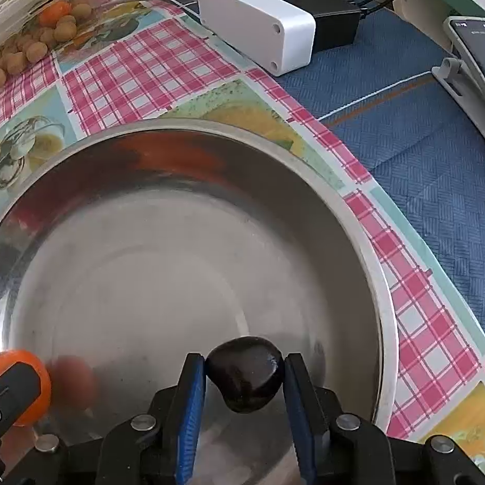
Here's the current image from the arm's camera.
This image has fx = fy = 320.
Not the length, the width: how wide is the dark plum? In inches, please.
It measures about 1.1 inches.
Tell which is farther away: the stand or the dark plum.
The farther one is the stand.
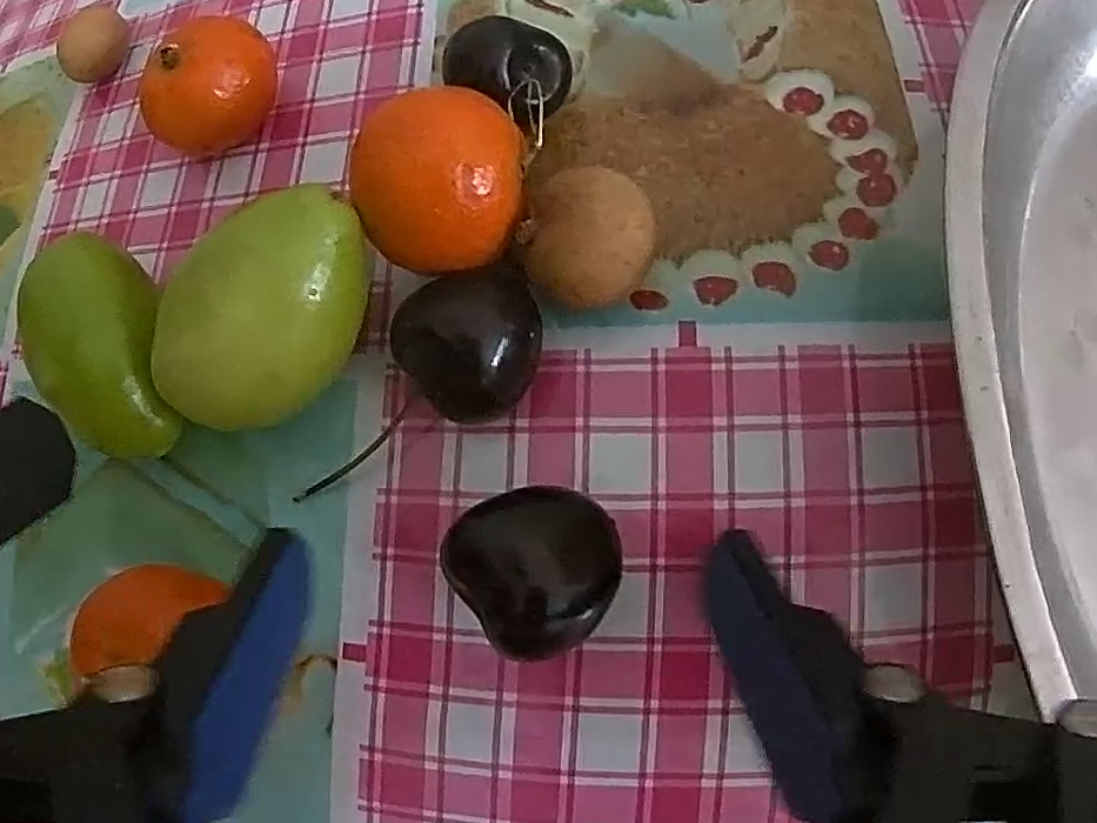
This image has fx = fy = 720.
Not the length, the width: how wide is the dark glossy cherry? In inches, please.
It measures about 1.1 inches.
